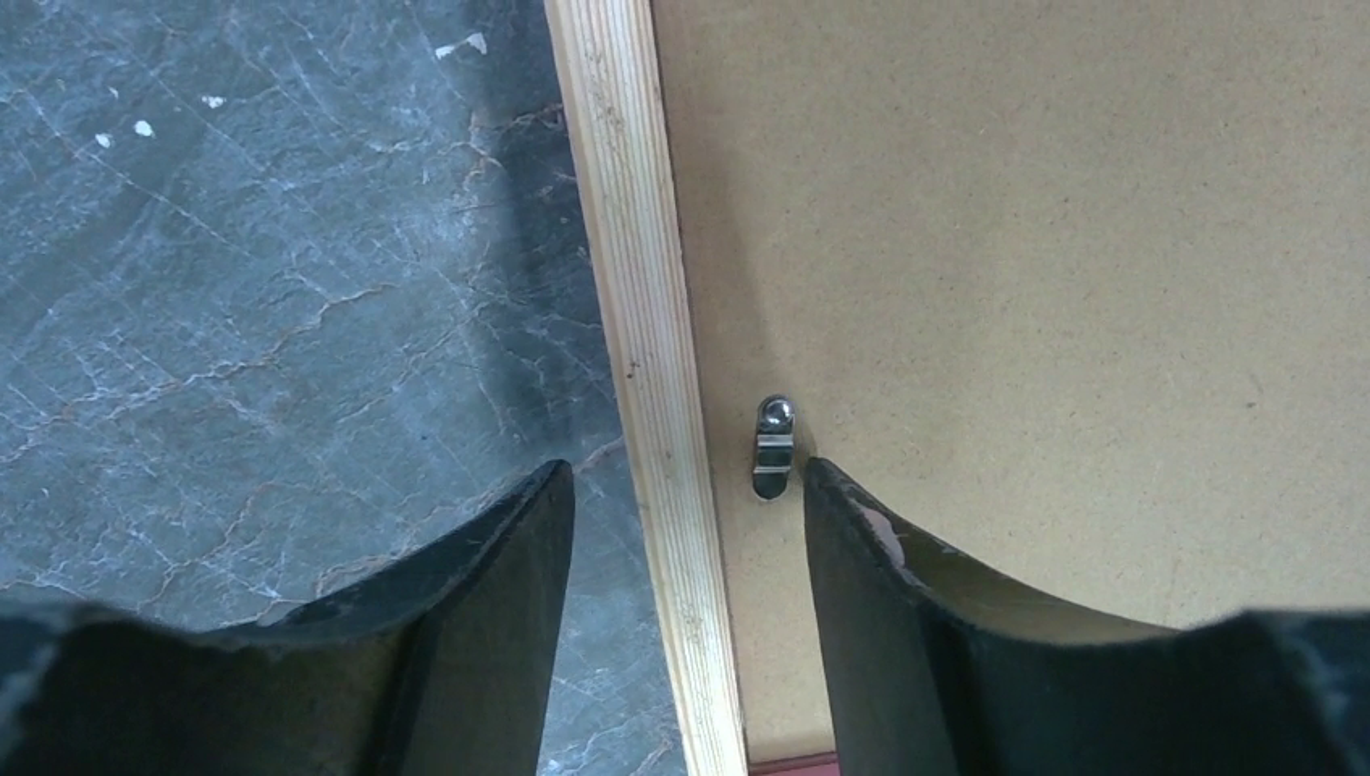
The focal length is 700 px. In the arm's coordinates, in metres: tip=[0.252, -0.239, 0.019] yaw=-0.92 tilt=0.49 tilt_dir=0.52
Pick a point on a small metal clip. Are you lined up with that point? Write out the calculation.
Small metal clip: at (773, 461)
Going straight down, the gripper lands at: (687, 477)
Offset right in the picture ≈ 0.020 m
Offset up in the picture ≈ -0.002 m
Picture right, in the arm's axes = (cos(yaw), sin(yaw)) = (cos(-0.92), sin(-0.92)) = (0.606, -0.796)
Picture up, in the arm's axes = (-sin(yaw), cos(yaw)) = (0.796, 0.606)
Move = offset right × picture right + offset up × picture up = 0.020 × (0.606, -0.796) + (-0.002) × (0.796, 0.606) = (0.011, -0.017) m
New position = tip + move = (0.252, -0.239) + (0.011, -0.017) = (0.263, -0.256) m
Length of the move = √(0.011² + (-0.017)²) = 0.02025 m
Lined up (within 0.02 m)? 0.02025 ≥ 0.02, so no
